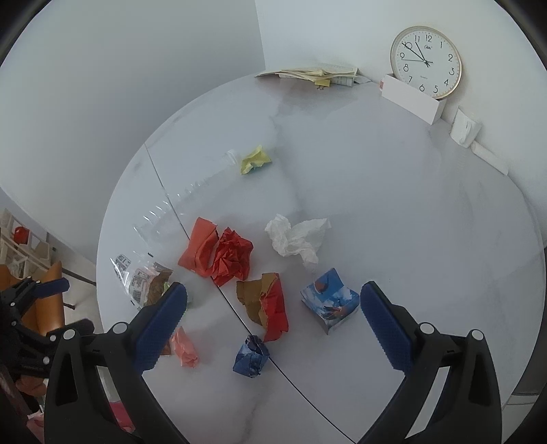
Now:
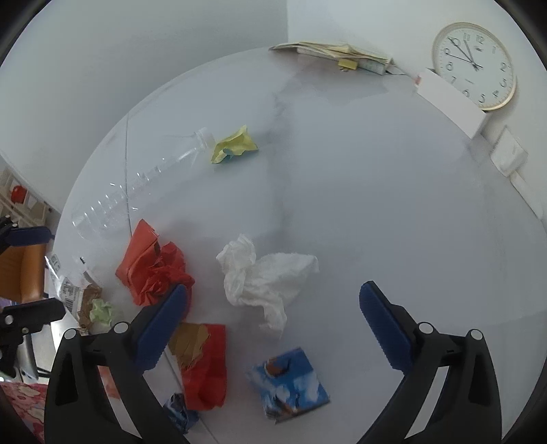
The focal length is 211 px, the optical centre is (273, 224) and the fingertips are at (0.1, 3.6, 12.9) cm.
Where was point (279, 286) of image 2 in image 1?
[309, 238]
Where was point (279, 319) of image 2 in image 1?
[314, 257]
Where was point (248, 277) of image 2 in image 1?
[288, 237]
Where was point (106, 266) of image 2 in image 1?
[167, 260]
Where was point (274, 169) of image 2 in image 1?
[286, 173]
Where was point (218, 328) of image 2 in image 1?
[275, 275]
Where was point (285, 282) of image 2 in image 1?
[313, 235]
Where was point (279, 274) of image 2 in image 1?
[308, 231]
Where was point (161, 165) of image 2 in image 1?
[199, 180]
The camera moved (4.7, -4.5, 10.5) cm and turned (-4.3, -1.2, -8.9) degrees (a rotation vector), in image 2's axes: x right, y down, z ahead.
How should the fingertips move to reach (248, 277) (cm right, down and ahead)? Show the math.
In image 1: (288, 237)
Lens distortion: small
Corrected for the turn = (288, 237) rotated by (4.3, 1.2, 8.9) degrees = (291, 224)
Parallax in y = 224 − 277 = -53 px
Pixels from centre = 224 − 224 = 0 px
Depth = (focal length × move down − pixels from centre × move ahead) ÷ parallax = (211 × (-4.5) − 0 × 10.5) ÷ (-53) = (-949.5 − 0) ÷ (-53) = -949.5 ÷ (-53) = 17.9 cm
Right of the camera = (x − centre x) × depth ÷ focal length = (248 − 273) × 17.9 ÷ 211 = -2.1 cm
Down from the camera = (y − centre y) × depth ÷ focal length = (277 − 224) × 17.9 ÷ 211 = 4.5 cm
Offset = (right, down, depth) − fingertips = (-2.1, 4.5, 17.9) − (0.1, 3.6, 12.9) = (-2.2, 0.9, 5.0) cm
If I closed now, would that point be between the fingertips? no
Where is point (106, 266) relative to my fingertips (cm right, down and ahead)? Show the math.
In image 1: (167, 260)
Lens distortion: too large to triangulate
Estimated depth ≈ 20.5 cm
Right of the camera ≈ -21.4 cm
Down from the camera ≈ 5.4 cm
Offset = (right, down, depth) − fingertips = (-21.4, 5.4, 20.5) − (0.1, 3.6, 12.9) = (-21.5, 1.8, 7.6) cm
If I closed now, would that point be between the fingertips? no
